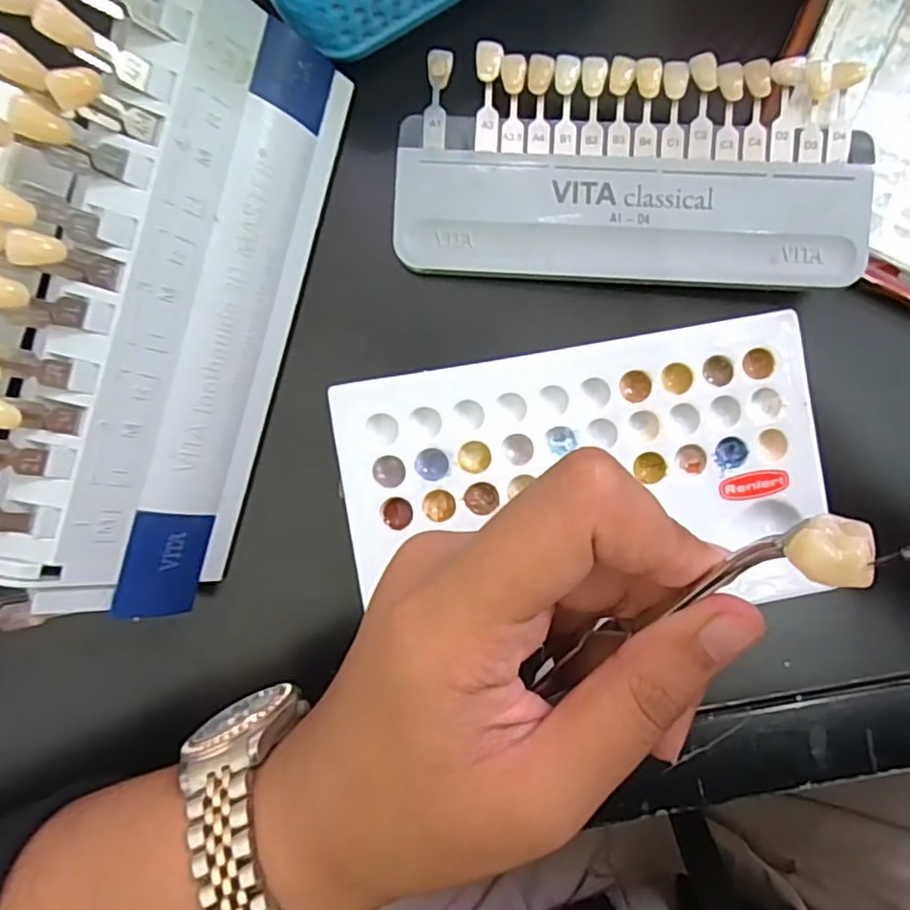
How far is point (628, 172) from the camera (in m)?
0.19
